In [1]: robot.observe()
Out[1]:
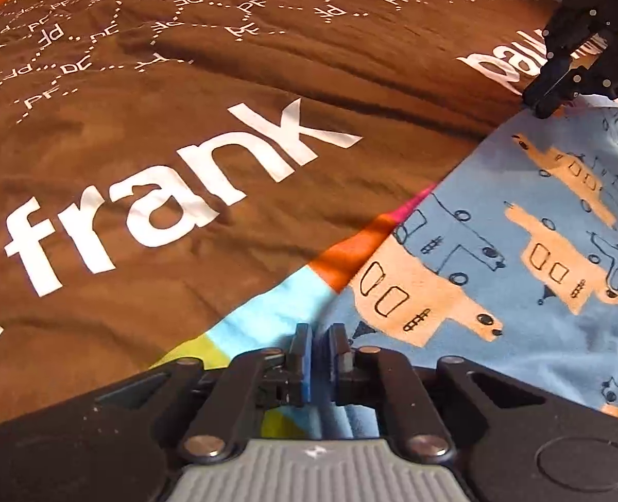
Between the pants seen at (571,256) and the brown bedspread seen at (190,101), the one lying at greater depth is the brown bedspread.
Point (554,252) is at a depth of 19.6 centimetres.
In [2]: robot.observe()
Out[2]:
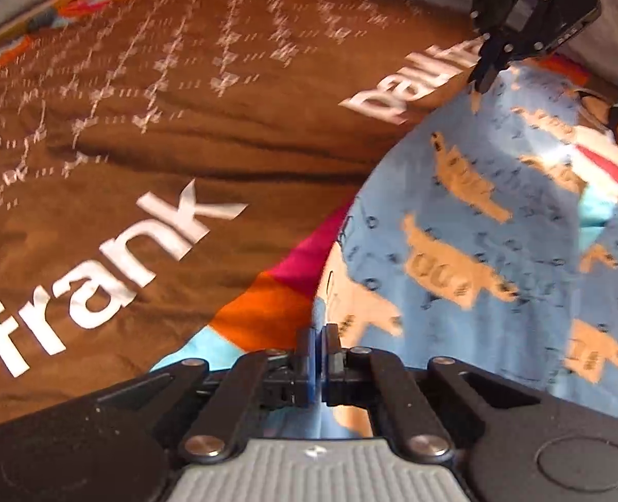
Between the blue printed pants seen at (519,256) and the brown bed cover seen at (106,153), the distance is 37.1 centimetres.
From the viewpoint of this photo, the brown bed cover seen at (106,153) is 32.4 centimetres away.
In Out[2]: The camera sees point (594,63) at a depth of 44.9 centimetres.
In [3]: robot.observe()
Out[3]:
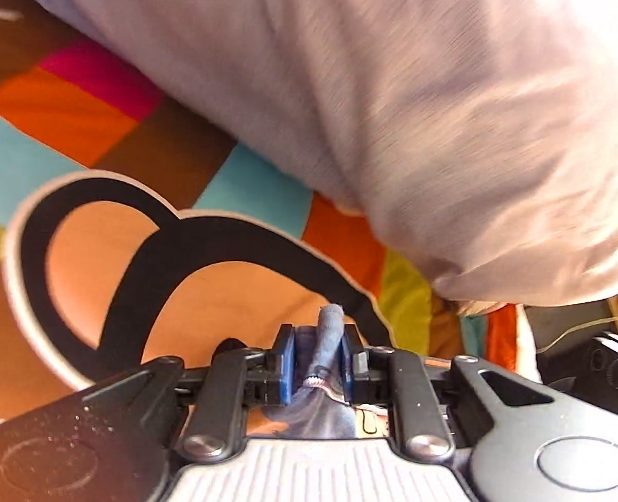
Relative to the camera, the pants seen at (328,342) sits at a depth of 13.2 centimetres.
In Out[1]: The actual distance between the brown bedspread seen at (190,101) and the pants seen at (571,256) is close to 27.0 centimetres.
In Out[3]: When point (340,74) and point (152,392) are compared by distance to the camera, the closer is point (152,392).
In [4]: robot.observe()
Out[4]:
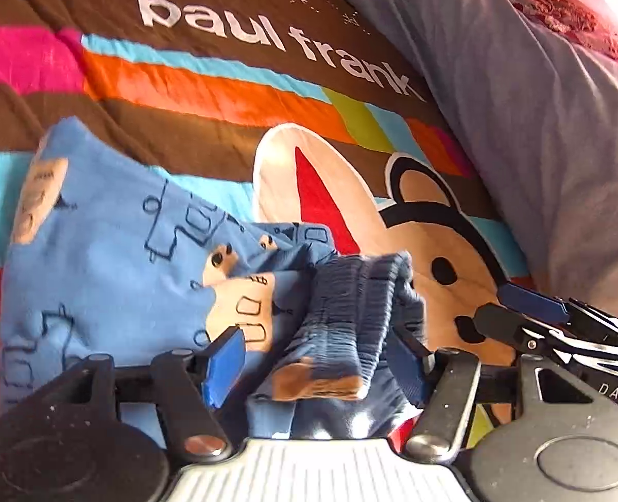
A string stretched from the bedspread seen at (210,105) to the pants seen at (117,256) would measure 18.7 centimetres.
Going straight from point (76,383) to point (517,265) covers 49.7 centimetres.
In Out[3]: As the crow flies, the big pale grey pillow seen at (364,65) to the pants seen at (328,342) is 13.9 centimetres.
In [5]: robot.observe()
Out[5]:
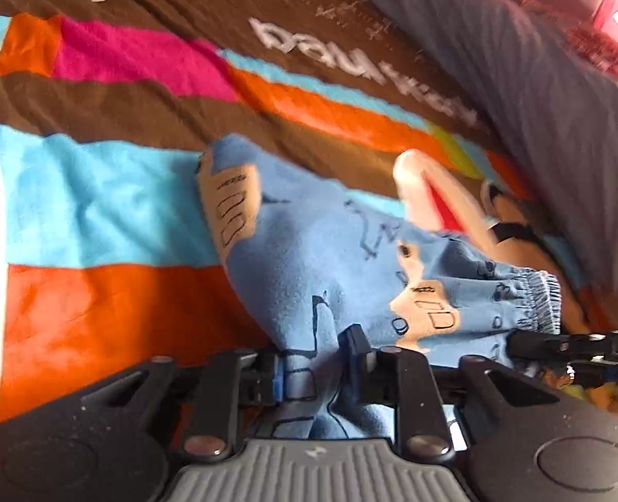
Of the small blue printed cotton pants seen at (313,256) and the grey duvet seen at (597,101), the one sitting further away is the grey duvet.
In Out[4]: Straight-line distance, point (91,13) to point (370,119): 33.0 centimetres.
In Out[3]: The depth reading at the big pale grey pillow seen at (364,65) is 18.0 centimetres.
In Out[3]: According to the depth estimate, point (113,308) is 15.5 centimetres from the camera.
